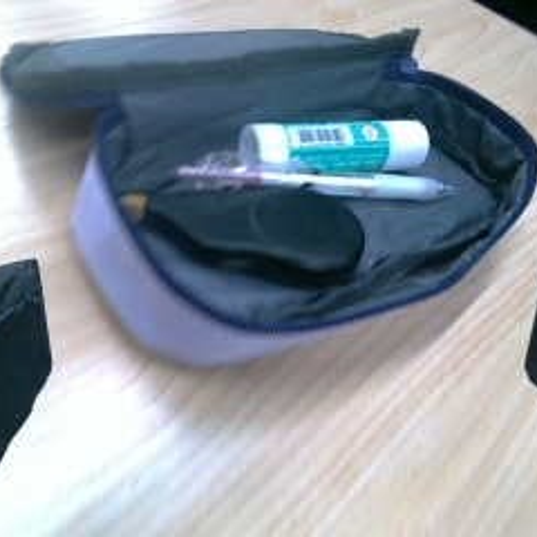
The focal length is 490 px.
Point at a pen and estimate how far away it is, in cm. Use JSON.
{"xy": [361, 184], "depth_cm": 23.8}
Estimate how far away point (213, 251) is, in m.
0.194
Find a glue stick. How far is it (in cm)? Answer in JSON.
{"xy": [356, 146], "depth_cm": 23.4}
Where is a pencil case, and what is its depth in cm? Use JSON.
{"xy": [175, 88], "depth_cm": 21.2}
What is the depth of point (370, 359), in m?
0.192
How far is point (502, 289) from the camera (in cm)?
23.4
